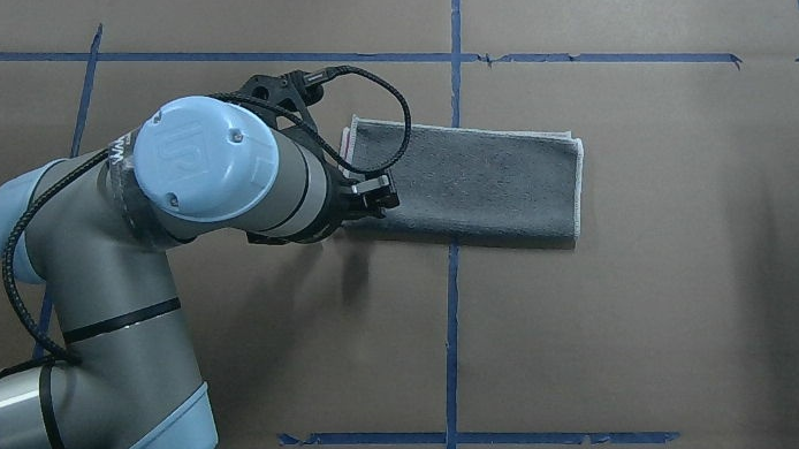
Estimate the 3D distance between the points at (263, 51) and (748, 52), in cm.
54.3
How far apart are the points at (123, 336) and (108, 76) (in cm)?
46.4
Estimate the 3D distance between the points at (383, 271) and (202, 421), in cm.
30.2
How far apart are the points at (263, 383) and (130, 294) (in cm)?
28.8
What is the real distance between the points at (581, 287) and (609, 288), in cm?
2.8
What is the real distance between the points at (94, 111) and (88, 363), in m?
0.431
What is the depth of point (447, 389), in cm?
77.0
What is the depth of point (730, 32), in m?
0.910
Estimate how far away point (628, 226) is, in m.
0.829
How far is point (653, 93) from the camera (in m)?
0.888
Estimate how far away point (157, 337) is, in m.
0.522
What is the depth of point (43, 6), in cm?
92.0
